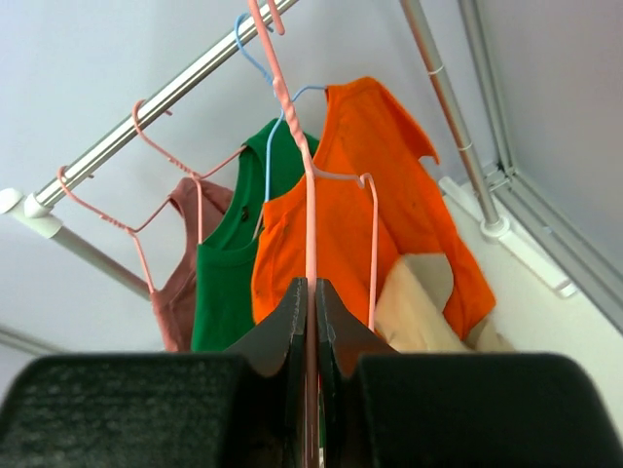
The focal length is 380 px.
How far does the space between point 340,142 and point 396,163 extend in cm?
13.4

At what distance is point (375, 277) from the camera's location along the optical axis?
49.8cm

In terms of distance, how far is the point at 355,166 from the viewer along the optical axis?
524 mm

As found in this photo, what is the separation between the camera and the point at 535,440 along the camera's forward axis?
0.03m

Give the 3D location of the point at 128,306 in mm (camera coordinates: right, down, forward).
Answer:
(-456, 167, 927)

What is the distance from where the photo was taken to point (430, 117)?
760 mm

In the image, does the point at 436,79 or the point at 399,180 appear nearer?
the point at 436,79

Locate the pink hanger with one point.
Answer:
(310, 195)

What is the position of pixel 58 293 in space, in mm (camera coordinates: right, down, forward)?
(-577, 125, 848)

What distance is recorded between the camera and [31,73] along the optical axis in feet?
1.82

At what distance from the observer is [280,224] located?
0.39 m

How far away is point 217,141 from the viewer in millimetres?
691

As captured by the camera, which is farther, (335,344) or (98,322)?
(98,322)

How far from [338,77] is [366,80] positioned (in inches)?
4.21

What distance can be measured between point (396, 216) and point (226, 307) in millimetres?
304

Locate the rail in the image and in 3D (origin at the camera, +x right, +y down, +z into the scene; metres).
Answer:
(196,80), at (-0.122, -0.161, 0.387)

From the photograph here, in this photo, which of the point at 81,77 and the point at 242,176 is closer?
the point at 242,176

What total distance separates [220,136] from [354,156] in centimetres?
28.6

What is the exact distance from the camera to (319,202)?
46.2 centimetres
